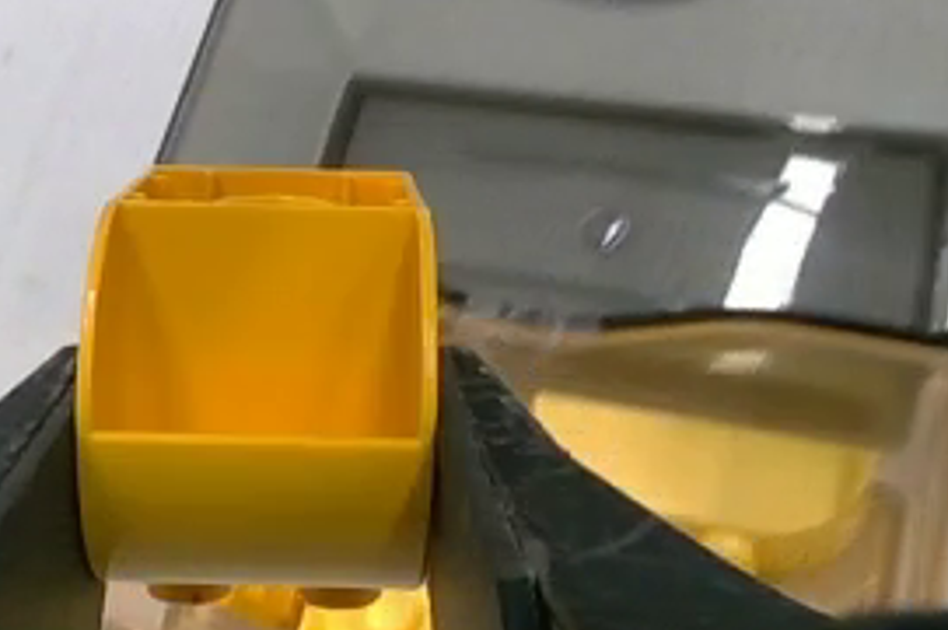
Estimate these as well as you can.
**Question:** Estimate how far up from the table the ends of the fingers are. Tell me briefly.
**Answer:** I'd estimate 0.158 m.

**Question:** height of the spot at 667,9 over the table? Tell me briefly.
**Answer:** It's 0.038 m up.

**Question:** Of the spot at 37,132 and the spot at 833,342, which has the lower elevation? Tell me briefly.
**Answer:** It's the spot at 37,132.

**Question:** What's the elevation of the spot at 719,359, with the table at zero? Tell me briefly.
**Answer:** It's 0.050 m up.

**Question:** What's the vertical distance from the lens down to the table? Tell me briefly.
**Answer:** The camera is at 0.289 m.

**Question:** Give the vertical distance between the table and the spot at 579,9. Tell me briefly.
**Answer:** Its height is 0.036 m.

